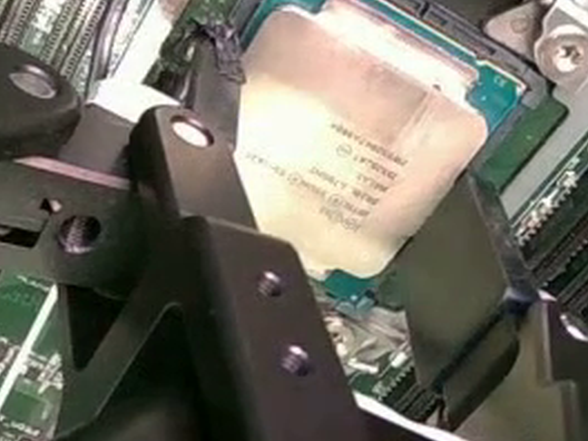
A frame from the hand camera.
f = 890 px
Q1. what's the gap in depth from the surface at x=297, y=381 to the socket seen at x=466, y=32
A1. 6.6 cm farther.

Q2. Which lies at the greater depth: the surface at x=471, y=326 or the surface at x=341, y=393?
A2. The more distant is the surface at x=471, y=326.

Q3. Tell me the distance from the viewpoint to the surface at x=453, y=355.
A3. Around 13.5 cm.

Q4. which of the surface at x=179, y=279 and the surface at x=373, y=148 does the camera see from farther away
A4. The surface at x=373, y=148, it's more distant.

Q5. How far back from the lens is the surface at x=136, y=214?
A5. 10.9 cm.

